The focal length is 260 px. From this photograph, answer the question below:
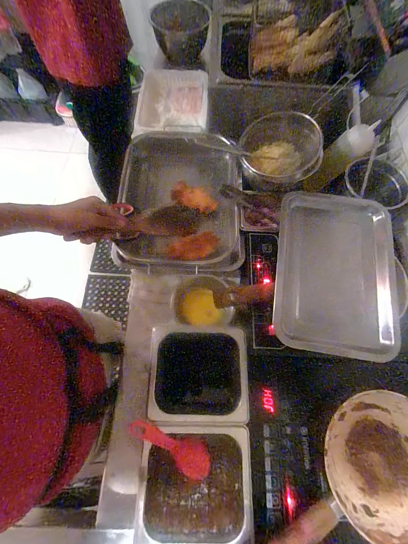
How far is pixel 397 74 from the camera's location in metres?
0.54

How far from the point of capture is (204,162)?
718 mm

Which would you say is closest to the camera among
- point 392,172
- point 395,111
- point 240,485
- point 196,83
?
point 240,485

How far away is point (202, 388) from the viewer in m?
0.45

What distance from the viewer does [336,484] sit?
392 millimetres

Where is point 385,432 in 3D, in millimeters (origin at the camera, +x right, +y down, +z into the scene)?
(306, 271, 431)

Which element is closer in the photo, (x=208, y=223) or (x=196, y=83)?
(x=208, y=223)

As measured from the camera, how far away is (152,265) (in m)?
0.54

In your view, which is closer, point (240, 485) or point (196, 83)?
point (240, 485)

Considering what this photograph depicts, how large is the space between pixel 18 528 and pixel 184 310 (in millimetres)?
446

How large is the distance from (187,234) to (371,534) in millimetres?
582

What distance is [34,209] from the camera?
15.79 inches

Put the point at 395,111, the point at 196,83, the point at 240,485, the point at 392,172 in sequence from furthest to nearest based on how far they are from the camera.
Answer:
the point at 196,83, the point at 395,111, the point at 392,172, the point at 240,485

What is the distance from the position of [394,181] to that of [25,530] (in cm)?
93.5

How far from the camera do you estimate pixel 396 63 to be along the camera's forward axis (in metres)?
0.53

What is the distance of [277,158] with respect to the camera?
0.60 m

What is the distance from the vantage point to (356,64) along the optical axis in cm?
65.7

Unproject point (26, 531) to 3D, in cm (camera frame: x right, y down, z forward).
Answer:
(-29.2, 42.6, 42.0)

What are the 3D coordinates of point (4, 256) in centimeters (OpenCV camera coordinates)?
(-58.3, -4.4, 74.7)

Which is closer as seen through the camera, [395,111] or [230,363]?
[230,363]

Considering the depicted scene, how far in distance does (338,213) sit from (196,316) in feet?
1.18

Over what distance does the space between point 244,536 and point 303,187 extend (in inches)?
24.86

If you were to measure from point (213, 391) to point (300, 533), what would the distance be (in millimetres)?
205
